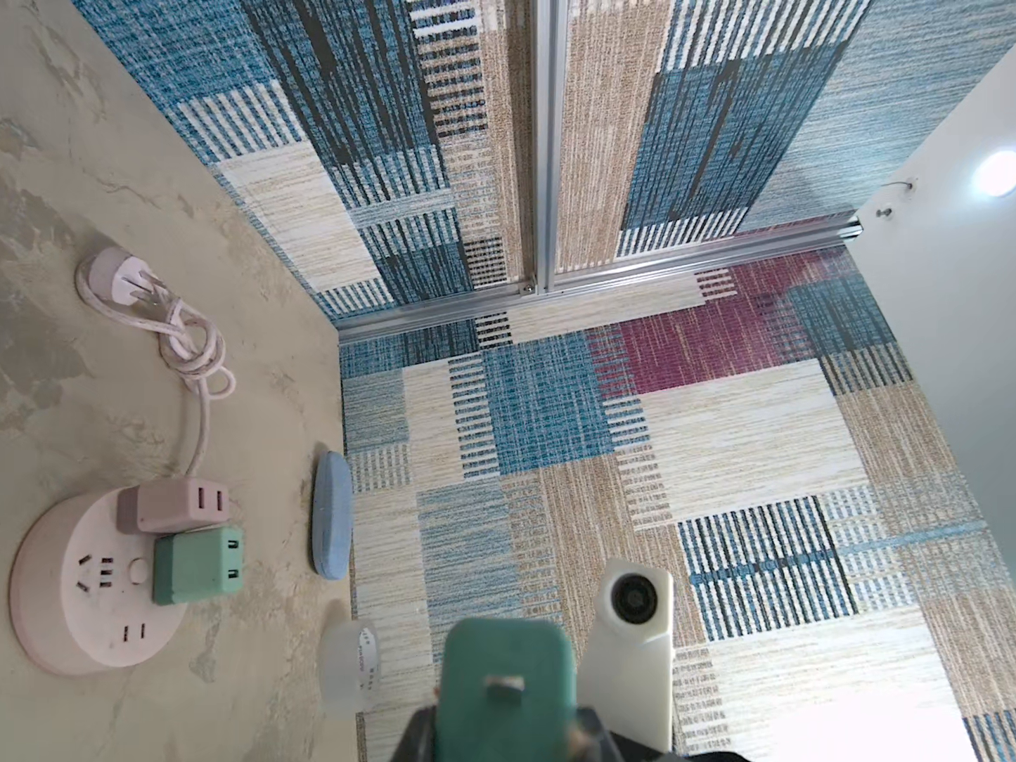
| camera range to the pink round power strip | 25.8 centimeters |
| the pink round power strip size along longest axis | 9.3 centimeters |
